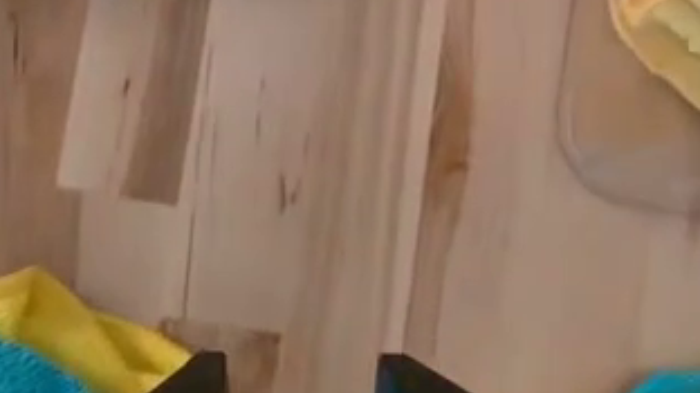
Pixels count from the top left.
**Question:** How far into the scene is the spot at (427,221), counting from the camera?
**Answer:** The spot at (427,221) sits about 27.3 cm away.

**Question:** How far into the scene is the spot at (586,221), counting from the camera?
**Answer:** The spot at (586,221) sits about 28.6 cm away.

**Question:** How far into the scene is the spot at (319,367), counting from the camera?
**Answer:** The spot at (319,367) sits about 25.6 cm away.

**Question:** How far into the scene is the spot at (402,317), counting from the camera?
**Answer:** The spot at (402,317) sits about 26.6 cm away.

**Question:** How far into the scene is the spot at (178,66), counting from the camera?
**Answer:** The spot at (178,66) sits about 26.5 cm away.

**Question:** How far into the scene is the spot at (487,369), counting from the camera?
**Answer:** The spot at (487,369) sits about 26.9 cm away.

